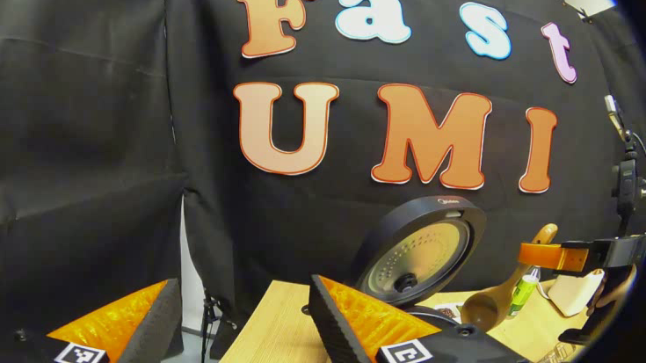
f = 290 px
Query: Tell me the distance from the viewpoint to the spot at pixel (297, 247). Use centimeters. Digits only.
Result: 93.7
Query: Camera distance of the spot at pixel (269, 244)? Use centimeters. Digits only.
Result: 97.1
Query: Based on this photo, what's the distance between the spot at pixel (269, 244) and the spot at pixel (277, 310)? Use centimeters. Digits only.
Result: 31.6
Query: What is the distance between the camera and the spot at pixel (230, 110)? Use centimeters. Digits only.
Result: 90.1
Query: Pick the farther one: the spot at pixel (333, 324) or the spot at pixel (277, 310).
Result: spot at pixel (277, 310)
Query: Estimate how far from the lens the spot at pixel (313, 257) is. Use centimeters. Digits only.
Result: 93.0
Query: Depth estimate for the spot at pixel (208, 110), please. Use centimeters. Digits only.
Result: 90.1
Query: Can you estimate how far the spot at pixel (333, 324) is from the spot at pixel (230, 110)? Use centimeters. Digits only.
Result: 92.0
